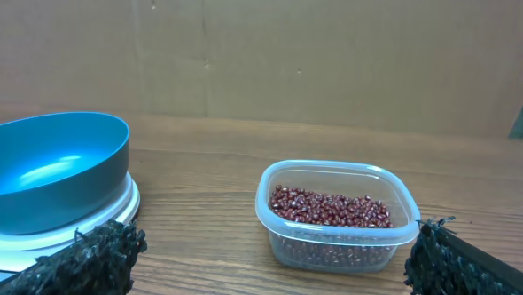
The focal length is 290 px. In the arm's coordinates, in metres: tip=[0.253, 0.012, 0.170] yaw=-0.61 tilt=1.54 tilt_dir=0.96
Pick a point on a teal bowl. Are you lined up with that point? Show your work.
Teal bowl: at (62, 149)
Going straight down, the gripper lands: below the picture
Gap right in the picture ≈ -0.270 m
Gap up in the picture ≈ 0.247 m
Picture right, in the arm's axes = (cos(yaw), sin(yaw)) = (cos(-0.61), sin(-0.61)) = (0.820, -0.573)
Picture up, in the arm's axes = (-sin(yaw), cos(yaw)) = (0.573, 0.820)
Move = gap right * picture right + gap up * picture up = -0.270 * (0.820, -0.573) + 0.247 * (0.573, 0.820) = (-0.080, 0.357) m
Goal = tip + move = (0.253, 0.012) + (-0.080, 0.357) = (0.173, 0.369) m
Length of the move = sqrt((-0.080)^2 + 0.357^2) = 0.366 m
Lined up (within 0.02 m)? 0.366 >= 0.02, so no
